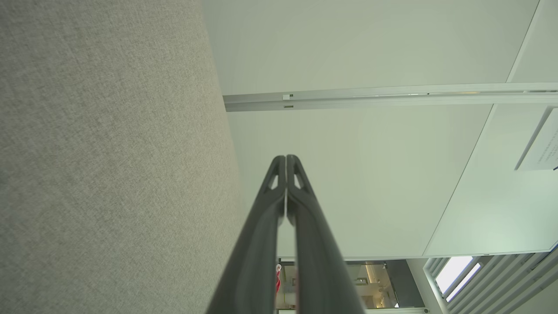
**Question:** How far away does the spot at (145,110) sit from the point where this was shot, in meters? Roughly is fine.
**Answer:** Approx. 0.20 meters.

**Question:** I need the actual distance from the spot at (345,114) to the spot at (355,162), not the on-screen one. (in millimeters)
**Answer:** Approx. 233 millimeters.

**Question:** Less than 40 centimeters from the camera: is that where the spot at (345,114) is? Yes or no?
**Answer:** No.

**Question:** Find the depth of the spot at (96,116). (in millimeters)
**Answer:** Approx. 149 millimeters.

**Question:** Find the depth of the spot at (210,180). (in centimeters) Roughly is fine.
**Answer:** Approx. 33 centimeters.

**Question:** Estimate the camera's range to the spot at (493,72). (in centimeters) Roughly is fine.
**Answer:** Approx. 70 centimeters.

